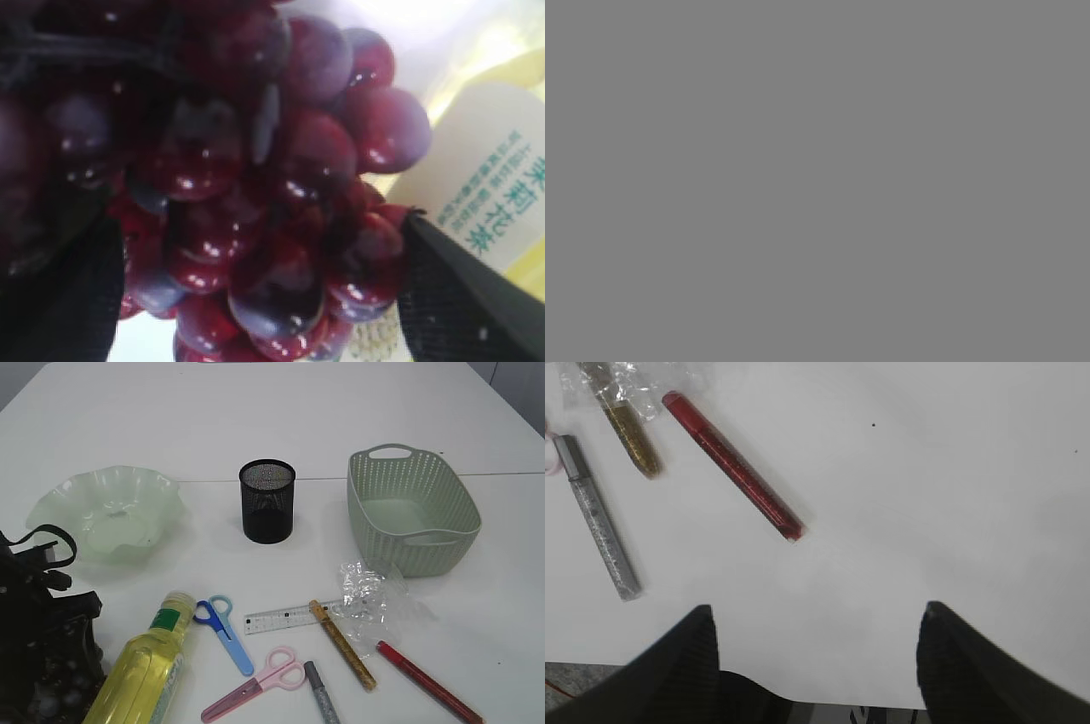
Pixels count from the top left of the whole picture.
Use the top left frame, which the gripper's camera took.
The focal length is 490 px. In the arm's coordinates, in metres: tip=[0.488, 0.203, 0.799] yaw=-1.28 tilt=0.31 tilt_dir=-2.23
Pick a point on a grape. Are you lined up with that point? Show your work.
Grape: at (210, 149)
Going straight down, the gripper lands at: (259, 252)
Gap right in the picture ~ -0.012 m
Gap up in the picture ~ 0.045 m
Picture right, in the arm's axes = (cos(yaw), sin(yaw)) = (cos(-1.28), sin(-1.28)) = (0.287, -0.958)
Picture up, in the arm's axes = (-sin(yaw), cos(yaw)) = (0.958, 0.287)
Move = gap right * picture right + gap up * picture up = -0.012 * (0.287, -0.958) + 0.045 * (0.958, 0.287) = (0.040, 0.024) m
Goal = tip + move = (0.488, 0.203) + (0.040, 0.024) = (0.528, 0.227) m
Distance to move = sqrt(0.040**2 + 0.024**2) = 0.047 m
Lined up (within 0.02 m)? 0.047 >= 0.02, so no
